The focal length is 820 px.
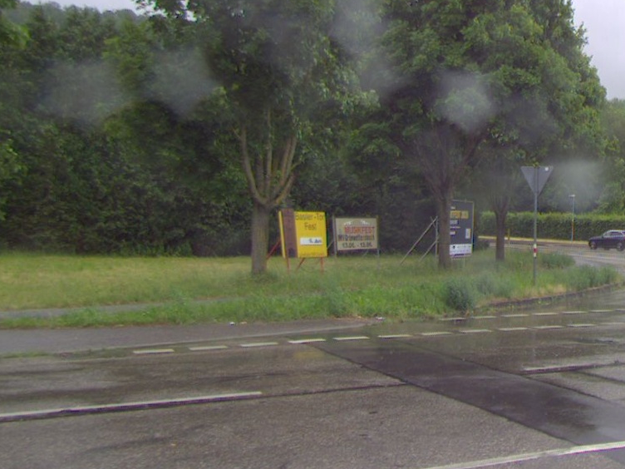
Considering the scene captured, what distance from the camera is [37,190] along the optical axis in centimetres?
4308

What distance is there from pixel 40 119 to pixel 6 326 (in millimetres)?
33892

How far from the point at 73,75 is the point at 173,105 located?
98.7 ft

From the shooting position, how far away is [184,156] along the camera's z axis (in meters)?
19.1

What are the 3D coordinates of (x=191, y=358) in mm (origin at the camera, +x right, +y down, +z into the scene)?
(-1843, 1910, 13837)

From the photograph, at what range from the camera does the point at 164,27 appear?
1829cm

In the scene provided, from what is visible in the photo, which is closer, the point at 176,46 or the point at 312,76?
the point at 176,46

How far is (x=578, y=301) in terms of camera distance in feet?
66.7

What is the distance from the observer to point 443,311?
1569 centimetres

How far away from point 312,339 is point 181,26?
671cm

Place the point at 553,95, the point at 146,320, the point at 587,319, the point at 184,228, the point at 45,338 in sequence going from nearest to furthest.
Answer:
the point at 45,338 → the point at 146,320 → the point at 587,319 → the point at 553,95 → the point at 184,228

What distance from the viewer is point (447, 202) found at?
2837 centimetres

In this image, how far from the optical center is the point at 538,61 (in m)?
24.0

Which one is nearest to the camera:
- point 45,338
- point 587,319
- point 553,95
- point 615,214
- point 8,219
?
point 45,338

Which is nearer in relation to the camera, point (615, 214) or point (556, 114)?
point (556, 114)

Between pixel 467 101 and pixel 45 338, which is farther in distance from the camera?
pixel 467 101

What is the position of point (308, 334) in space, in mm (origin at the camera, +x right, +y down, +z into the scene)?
(-11, 1713, 14945)

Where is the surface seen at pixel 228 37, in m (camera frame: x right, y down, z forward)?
(-1.75, -4.12, 18.67)

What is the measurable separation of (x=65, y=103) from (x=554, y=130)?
2719 centimetres

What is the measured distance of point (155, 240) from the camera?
145 feet

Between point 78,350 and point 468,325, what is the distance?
7.70 m

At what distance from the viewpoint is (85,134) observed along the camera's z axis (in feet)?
147

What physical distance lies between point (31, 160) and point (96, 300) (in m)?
28.7
